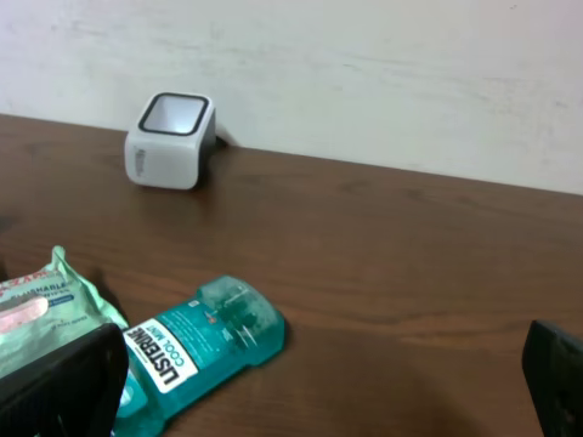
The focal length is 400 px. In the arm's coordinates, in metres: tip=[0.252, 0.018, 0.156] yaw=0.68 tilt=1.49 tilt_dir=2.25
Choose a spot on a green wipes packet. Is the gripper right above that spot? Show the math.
Green wipes packet: pixel (20, 317)
Spot straight below the gripper: below the picture
Error right in the picture ≈ -0.184 m
Error up in the picture ≈ 0.119 m
Picture right, in the arm's axes = (cos(yaw), sin(yaw)) = (cos(0.68), sin(0.68)) = (0.778, 0.629)
Picture up, in the arm's axes = (-sin(yaw), cos(yaw)) = (-0.629, 0.778)
Move = error right * picture right + error up * picture up = -0.184 * (0.778, 0.629) + 0.119 * (-0.629, 0.778) = (-0.218, -0.023) m
New position = tip + move = (0.252, 0.018) + (-0.218, -0.023) = (0.034, -0.005) m
Length of the move = sqrt((-0.218)^2 + (-0.023)^2) = 0.219 m
Lined up (within 0.02 m)? 0.219 >= 0.02, so no
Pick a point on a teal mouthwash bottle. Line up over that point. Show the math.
Teal mouthwash bottle: pixel (216, 335)
Spot straight below the gripper: below the picture
Error right in the picture ≈ -0.059 m
Error up in the picture ≈ 0.124 m
Picture right, in the arm's axes = (cos(yaw), sin(yaw)) = (cos(0.68), sin(0.68)) = (0.778, 0.629)
Picture up, in the arm's axes = (-sin(yaw), cos(yaw)) = (-0.629, 0.778)
Move = error right * picture right + error up * picture up = -0.059 * (0.778, 0.629) + 0.124 * (-0.629, 0.778) = (-0.124, 0.059) m
New position = tip + move = (0.252, 0.018) + (-0.124, 0.059) = (0.128, 0.077) m
Length of the move = sqrt((-0.124)^2 + 0.059^2) = 0.137 m
Lined up before moving (within 0.02 m)? 0.137 >= 0.02, so no
